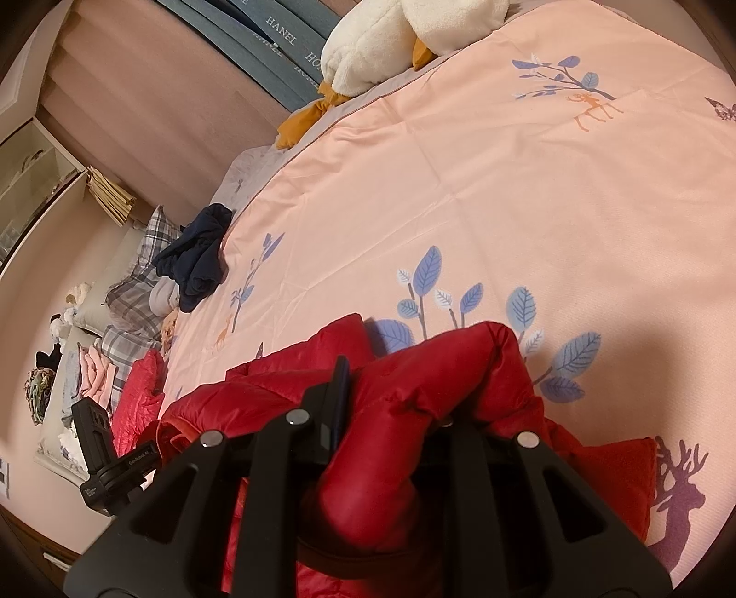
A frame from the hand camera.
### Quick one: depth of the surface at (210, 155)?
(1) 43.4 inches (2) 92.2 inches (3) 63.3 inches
1

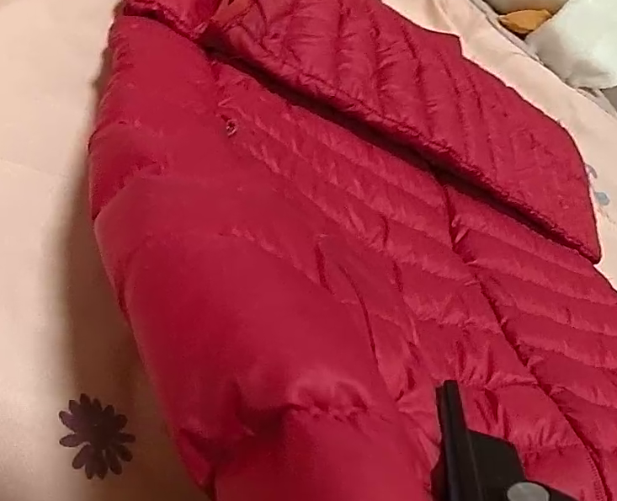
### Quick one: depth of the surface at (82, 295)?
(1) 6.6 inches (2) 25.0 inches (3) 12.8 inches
1

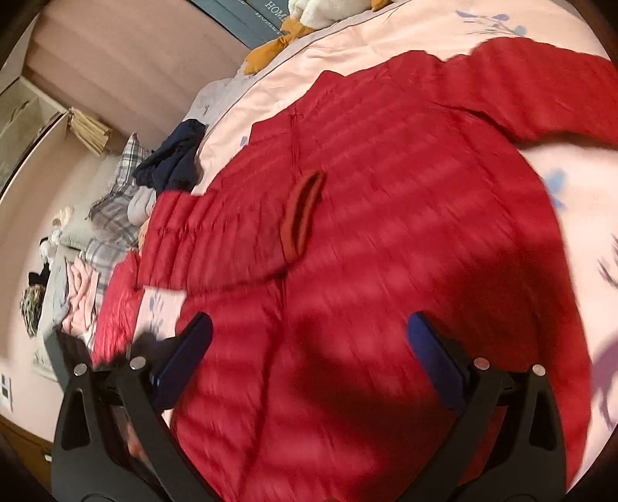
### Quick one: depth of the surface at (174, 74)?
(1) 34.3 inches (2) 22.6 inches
1

